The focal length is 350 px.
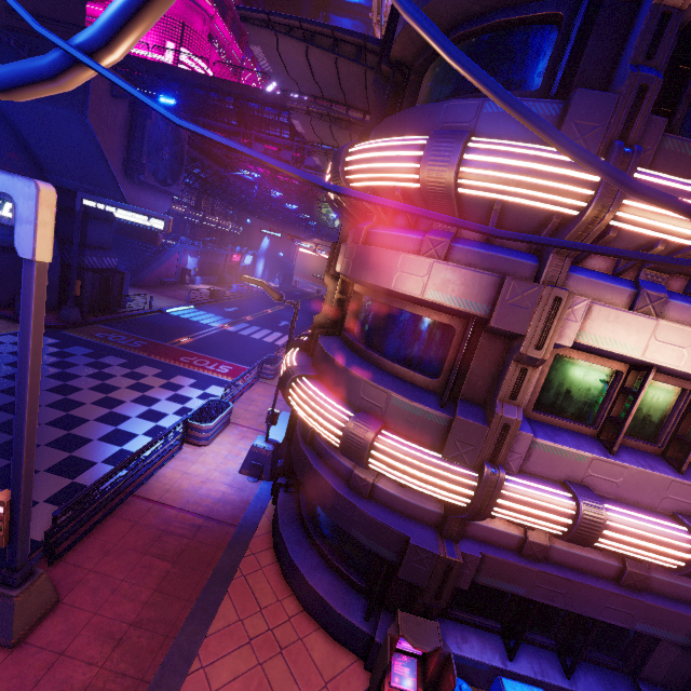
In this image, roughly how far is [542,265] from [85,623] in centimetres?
994

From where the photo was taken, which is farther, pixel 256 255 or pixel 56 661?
pixel 256 255

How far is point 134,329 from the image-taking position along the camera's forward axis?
22.2 meters

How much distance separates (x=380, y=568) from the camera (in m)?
7.04

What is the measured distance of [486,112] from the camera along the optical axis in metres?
5.02

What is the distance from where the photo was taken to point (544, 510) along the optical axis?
212 inches

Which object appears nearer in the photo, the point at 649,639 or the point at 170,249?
the point at 649,639

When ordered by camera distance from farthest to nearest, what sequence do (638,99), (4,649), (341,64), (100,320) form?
(100,320), (341,64), (4,649), (638,99)

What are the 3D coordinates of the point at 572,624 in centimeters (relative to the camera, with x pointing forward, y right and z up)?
(696, 458, -563)

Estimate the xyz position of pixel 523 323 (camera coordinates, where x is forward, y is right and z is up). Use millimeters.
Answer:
(5020, 2580, 322)

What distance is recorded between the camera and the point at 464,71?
6.45 feet

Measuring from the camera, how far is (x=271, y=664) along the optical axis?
20.8 feet

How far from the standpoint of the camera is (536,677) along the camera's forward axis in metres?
6.71

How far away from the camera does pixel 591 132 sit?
4.46 metres

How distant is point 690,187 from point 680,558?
544 centimetres

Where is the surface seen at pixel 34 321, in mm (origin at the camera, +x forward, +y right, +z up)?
(4777, -4307, 336)

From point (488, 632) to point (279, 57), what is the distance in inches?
625

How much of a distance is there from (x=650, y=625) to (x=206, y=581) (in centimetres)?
861

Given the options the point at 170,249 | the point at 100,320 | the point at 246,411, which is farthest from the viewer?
the point at 170,249

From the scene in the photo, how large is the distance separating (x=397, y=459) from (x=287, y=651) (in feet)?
14.9

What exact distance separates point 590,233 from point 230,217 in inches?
2643

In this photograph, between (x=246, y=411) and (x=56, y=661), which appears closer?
(x=56, y=661)

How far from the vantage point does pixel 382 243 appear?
262 inches
